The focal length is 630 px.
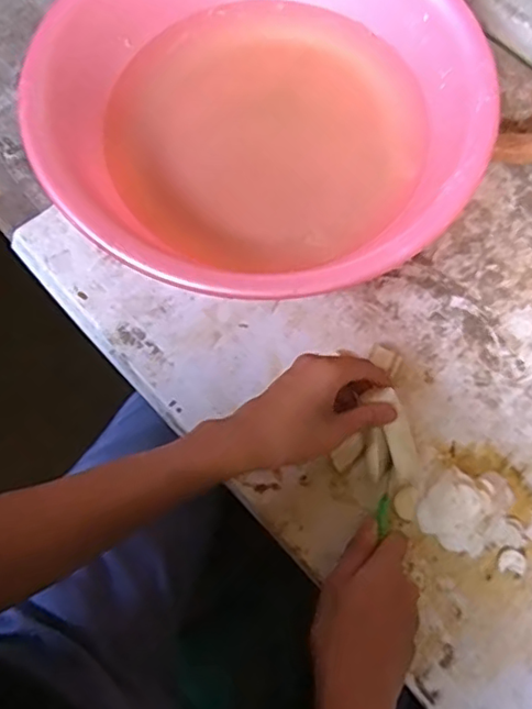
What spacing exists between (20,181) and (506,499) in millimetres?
559

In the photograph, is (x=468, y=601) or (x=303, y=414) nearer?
(x=303, y=414)

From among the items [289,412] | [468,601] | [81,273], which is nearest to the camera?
[289,412]

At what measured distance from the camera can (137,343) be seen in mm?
601

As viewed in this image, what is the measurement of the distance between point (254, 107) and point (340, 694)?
539mm

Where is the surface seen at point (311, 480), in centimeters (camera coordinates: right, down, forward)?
(4.1, 10.8, 55.7)

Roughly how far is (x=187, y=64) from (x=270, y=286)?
0.325 metres

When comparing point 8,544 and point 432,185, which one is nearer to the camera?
point 8,544

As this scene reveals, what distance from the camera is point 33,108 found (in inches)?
21.88

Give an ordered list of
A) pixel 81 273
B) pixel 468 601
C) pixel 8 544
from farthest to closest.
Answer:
pixel 81 273 > pixel 468 601 > pixel 8 544

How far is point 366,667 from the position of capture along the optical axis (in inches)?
16.89

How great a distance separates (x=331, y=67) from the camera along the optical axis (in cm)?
65.8

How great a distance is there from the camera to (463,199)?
19.48 inches

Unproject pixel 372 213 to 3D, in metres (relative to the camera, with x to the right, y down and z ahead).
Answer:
(0.104, -0.138, 0.593)

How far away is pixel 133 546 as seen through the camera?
1.896 ft

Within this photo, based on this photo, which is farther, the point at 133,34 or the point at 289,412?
the point at 133,34

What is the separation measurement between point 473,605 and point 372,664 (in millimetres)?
137

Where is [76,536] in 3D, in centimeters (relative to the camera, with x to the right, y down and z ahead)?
(-11.6, 11.1, 41.3)

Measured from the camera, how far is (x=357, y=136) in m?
0.632

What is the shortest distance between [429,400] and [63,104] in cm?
43.6

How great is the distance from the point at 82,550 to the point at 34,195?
39.1cm

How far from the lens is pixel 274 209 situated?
2.027ft

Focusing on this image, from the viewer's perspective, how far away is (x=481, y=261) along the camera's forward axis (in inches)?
23.84
